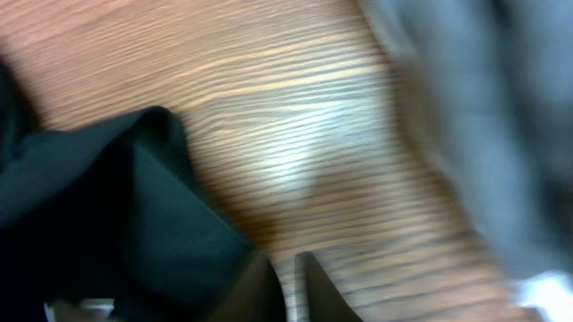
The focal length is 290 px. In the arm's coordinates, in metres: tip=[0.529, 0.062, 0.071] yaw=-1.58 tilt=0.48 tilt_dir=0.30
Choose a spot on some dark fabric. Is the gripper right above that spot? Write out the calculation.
Dark fabric: pixel (114, 233)
Going straight down, the gripper lands at: (304, 223)
Error right in the image ≈ -0.123 m
Error up in the image ≈ -0.011 m
Image right, in the arm's axes = (cos(yaw), sin(yaw)) = (cos(-1.58), sin(-1.58)) = (-0.009, -1.000)
Image up, in the arm's axes = (-sin(yaw), cos(yaw)) = (1.000, -0.009)
Move = error right · image right + error up · image up = -0.123 · (-0.009, -1.000) + (-0.011) · (1.000, -0.009) = (-0.010, 0.123) m
Target = tip + move = (0.529, 0.062) + (-0.010, 0.123) = (0.519, 0.185) m
Distance to move = √((-0.010)² + 0.123²) = 0.123 m
Lined up (within 0.02 m)? 0.123 ≥ 0.02, so no
